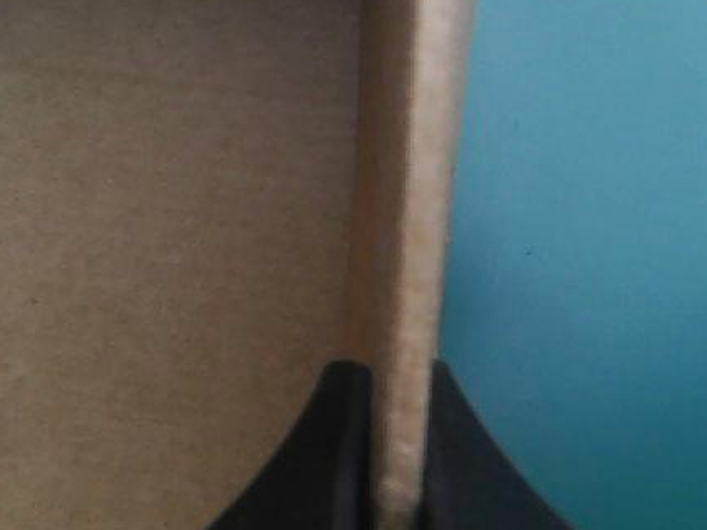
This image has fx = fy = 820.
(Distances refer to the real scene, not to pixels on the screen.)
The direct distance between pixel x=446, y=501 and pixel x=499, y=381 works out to 7 in.
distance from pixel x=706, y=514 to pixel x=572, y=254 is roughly 3 in
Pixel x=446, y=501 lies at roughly 3 in from the camera.
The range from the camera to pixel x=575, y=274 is 10 in.
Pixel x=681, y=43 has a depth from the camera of 9 in.
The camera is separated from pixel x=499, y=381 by 10 in.
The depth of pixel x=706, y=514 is 10 in.
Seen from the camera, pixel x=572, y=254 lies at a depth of 10 in.
